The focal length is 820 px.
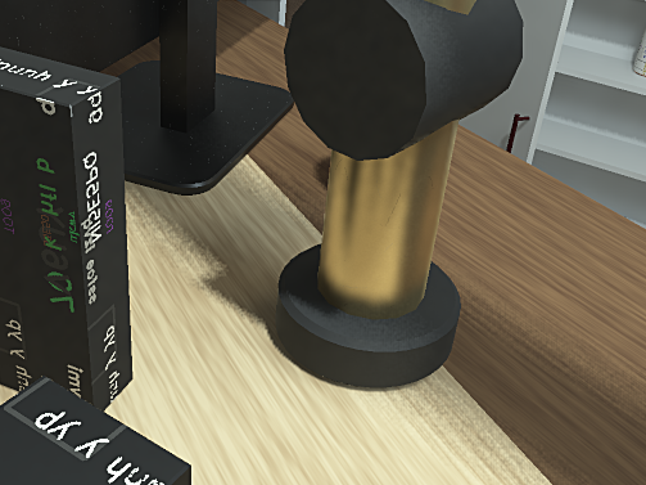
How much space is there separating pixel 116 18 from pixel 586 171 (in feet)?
5.710

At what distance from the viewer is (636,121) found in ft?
6.594

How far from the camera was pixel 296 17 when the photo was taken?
1.310ft

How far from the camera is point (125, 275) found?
1.390 feet

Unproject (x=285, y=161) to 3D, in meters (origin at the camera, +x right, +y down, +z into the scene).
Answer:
(-0.032, -0.069, 0.702)

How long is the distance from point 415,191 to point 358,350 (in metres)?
0.096

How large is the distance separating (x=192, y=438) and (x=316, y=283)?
0.395 ft

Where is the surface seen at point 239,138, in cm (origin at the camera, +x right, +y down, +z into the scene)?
(-7.2, -8.9, 70.8)

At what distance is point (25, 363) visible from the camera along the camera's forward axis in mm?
436

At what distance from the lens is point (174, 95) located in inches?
27.22

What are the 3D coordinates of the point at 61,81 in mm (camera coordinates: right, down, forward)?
(-114, -70, 357)

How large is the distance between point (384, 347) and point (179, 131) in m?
0.331

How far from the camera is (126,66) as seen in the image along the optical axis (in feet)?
2.763

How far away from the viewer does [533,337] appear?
53.3 cm

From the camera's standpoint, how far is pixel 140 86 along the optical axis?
2.553ft

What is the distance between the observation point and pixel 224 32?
3.119ft
